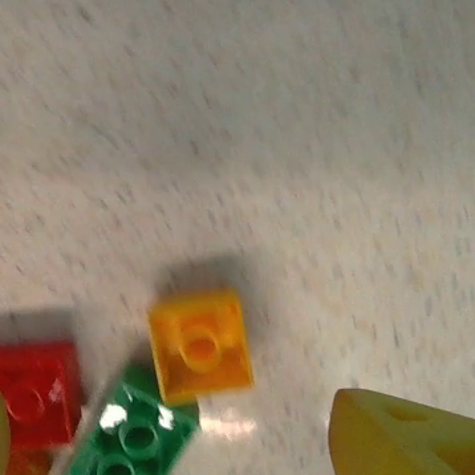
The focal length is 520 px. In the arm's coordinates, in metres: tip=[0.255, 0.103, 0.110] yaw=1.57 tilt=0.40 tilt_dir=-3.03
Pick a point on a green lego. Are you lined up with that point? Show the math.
Green lego: pixel (117, 459)
Spot straight below the gripper: (179, 310)
Offset right in the image ≈ -0.022 m
Offset up in the image ≈ -0.051 m
Image right, in the arm's axes = (cos(yaw), sin(yaw)) = (cos(1.57), sin(1.57)) = (0.001, 1.000)
Image up, in the arm's axes = (-sin(yaw), cos(yaw)) = (-1.000, 0.001)
Move = offset right × image right + offset up × image up = -0.022 × (0.001, 1.000) + (-0.051) × (-1.000, 0.001) = (0.051, -0.022) m
Target = tip + move = (0.255, 0.103) + (0.051, -0.022) = (0.306, 0.081) m
Length of the move = √(0.051² + (-0.022)²) = 0.056 m
Lined up (within 0.02 m)? 0.056 ≥ 0.02, so no
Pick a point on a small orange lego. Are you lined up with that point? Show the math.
Small orange lego: pixel (199, 348)
Spot straight below the gripper: (179, 310)
Offset right in the image ≈ 0.007 m
Offset up in the image ≈ -0.013 m
Image right, in the arm's axes = (cos(yaw), sin(yaw)) = (cos(1.57), sin(1.57)) = (0.001, 1.000)
Image up, in the arm's axes = (-sin(yaw), cos(yaw)) = (-1.000, 0.001)
Move = offset right × image right + offset up × image up = 0.007 × (0.001, 1.000) + (-0.013) × (-1.000, 0.001) = (0.013, 0.007) m
Target = tip + move = (0.255, 0.103) + (0.013, 0.007) = (0.268, 0.110) m
Length of the move = √(0.013² + 0.007²) = 0.015 m
Lined up (within 0.02 m)? 0.015 < 0.02, so yes
